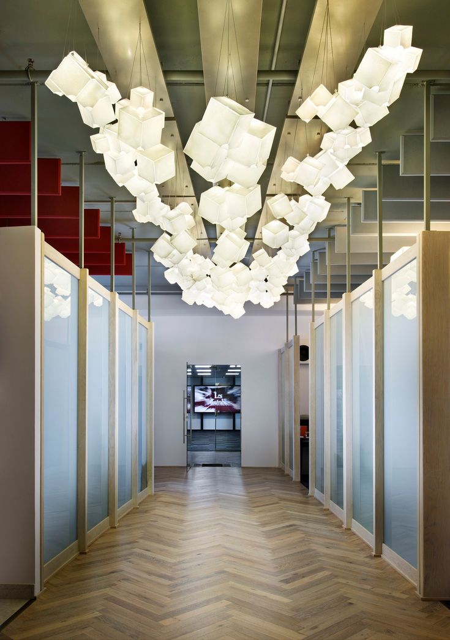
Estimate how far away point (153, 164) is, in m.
3.344
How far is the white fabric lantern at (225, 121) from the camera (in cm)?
274.6
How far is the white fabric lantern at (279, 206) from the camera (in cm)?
447.7
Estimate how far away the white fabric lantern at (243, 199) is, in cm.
360.0
